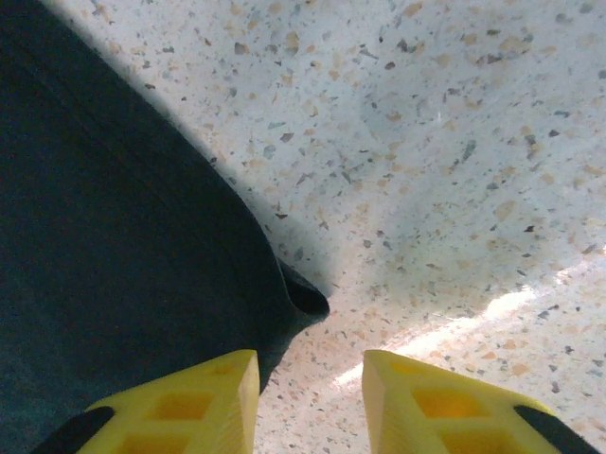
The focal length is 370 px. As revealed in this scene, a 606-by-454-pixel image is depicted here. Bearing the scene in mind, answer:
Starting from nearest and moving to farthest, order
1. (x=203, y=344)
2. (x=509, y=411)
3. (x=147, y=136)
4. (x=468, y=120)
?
(x=509, y=411) < (x=468, y=120) < (x=147, y=136) < (x=203, y=344)

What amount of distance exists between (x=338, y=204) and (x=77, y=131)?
8.1cm

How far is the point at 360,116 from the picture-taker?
9.0 centimetres

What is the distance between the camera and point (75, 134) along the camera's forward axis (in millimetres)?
110

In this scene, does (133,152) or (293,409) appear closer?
(133,152)

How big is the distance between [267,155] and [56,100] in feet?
0.22

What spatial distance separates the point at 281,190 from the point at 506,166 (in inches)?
2.20

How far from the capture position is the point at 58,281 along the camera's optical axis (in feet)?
0.45

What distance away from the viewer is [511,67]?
0.08m

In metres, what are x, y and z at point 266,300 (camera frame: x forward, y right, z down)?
(0.114, -0.012, 0.021)

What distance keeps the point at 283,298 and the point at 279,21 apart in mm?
74

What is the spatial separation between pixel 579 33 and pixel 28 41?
137mm

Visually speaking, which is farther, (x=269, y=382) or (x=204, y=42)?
(x=269, y=382)

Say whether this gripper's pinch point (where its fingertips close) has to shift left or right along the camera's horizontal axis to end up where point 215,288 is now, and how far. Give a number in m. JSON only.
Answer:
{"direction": "left", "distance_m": 0.030}

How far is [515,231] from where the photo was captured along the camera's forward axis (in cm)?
8.8

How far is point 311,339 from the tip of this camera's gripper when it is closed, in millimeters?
28

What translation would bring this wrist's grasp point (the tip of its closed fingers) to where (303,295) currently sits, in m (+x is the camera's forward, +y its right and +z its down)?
(0.018, -0.002, -0.015)

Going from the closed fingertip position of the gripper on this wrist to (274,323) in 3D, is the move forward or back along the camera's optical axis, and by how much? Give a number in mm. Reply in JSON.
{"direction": "forward", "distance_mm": 23}

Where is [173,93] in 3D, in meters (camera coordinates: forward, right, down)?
(0.102, -0.036, -0.038)

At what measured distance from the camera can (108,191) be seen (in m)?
0.12

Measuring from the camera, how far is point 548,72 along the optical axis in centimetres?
7.5

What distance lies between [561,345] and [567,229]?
1.29 inches

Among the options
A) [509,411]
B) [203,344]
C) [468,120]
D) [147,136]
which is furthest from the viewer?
[203,344]

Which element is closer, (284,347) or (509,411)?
(509,411)

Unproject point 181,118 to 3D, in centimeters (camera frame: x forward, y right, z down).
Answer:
(10.5, -3.5, -3.2)

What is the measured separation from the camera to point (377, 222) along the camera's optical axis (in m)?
0.10

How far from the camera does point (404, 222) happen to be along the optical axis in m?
0.10
